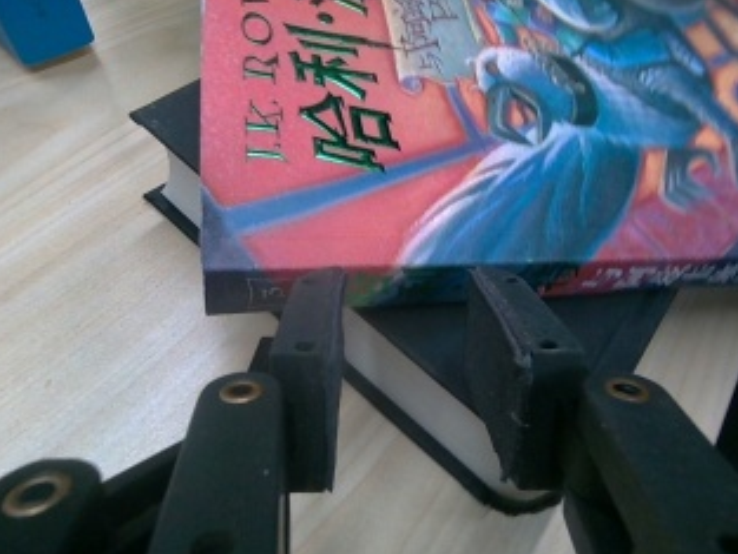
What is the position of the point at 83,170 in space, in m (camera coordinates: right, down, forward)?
(-0.098, -0.036, 0.171)

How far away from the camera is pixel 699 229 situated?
139 millimetres

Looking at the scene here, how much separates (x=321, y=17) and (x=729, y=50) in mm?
146

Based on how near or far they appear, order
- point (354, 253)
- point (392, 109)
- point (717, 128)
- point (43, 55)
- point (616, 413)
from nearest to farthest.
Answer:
point (616, 413), point (354, 253), point (392, 109), point (717, 128), point (43, 55)

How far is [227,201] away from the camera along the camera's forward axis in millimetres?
99

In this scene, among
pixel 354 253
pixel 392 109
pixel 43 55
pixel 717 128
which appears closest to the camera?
pixel 354 253

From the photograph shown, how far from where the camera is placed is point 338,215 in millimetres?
102

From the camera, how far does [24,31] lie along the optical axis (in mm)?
172

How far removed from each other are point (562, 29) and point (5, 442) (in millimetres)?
204

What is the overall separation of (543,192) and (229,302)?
8.5cm

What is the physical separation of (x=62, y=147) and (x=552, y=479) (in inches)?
7.17

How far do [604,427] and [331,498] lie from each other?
8.8 cm

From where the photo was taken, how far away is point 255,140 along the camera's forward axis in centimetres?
11.0

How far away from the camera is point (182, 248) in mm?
163

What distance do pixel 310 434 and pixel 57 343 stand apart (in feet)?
0.34

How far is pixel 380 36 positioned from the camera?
0.15 metres

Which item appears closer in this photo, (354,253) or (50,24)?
(354,253)

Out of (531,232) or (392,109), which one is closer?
(531,232)

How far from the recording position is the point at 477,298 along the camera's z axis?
92 millimetres

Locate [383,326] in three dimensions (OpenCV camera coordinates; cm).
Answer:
(0.3, 1.2, 12.2)

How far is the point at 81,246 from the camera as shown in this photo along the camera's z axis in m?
0.16

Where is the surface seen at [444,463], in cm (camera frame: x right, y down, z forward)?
(2.1, 5.1, 14.1)
